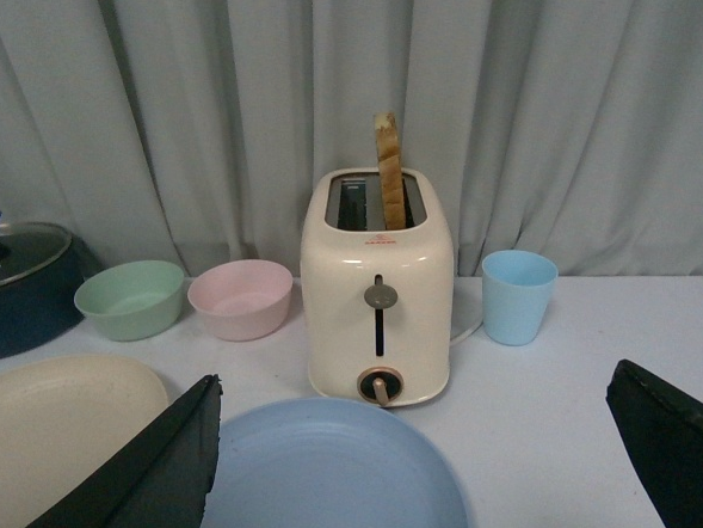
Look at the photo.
Question: Quick one: pixel (622, 355) or pixel (344, 483), which is farther out from the camera?
Answer: Looks like pixel (622, 355).

Question: What is the Euclidean distance between pixel (489, 65) and pixel (183, 435)?
Answer: My estimate is 49.4 cm.

Question: Compute the depth of pixel (183, 435) in camera coordinates.
Answer: Looks like 8.3 cm.

Question: Estimate the distance from the camera to pixel (660, 341).
Answer: Its depth is about 50.4 cm.

Question: How far into the scene is pixel (417, 222), counting from the camera?
Answer: That's 39.7 cm.

Question: Estimate the real-world distance between pixel (160, 312) and pixel (622, 355).
Answer: approx 50.0 cm

Question: Please tell me the depth of pixel (489, 65) as seen from the camera.
Answer: 48.4 cm from the camera.

